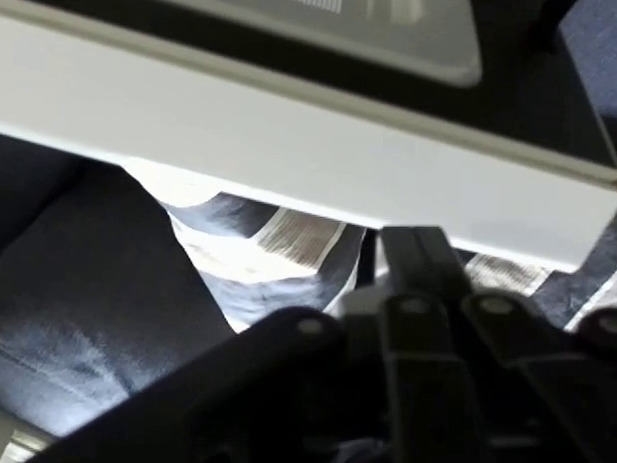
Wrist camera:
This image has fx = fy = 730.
nearer the camera? the surface at 553,279 or the surface at 293,343
(A) the surface at 553,279
(B) the surface at 293,343

B

Give the depth of the surface at 386,6 relative to the camera.
(A) 11.3 centimeters
(B) 24.2 centimeters

B

what depth is the surface at 290,178 at
(A) 18.0 centimeters
(B) 11.2 centimeters

A

how far away is the surface at 403,244 from the camera in this shot
(A) 27.7 centimeters
(B) 49.2 centimeters
(C) 15.6 centimeters
(D) 8.8 centimeters

C

So how far away from us is the surface at 269,50 in this picture?
(A) 26.7 centimeters
(B) 17.7 centimeters
(C) 40.1 centimeters

B

Tell me if the surface at 520,118 is beyond 30 centimeters from the camera.
(A) Yes
(B) No

B

Now find how far the surface at 520,118 is from the surface at 553,279.
(A) 43.5 centimeters
(B) 158.4 centimeters
(C) 83.0 centimeters

C

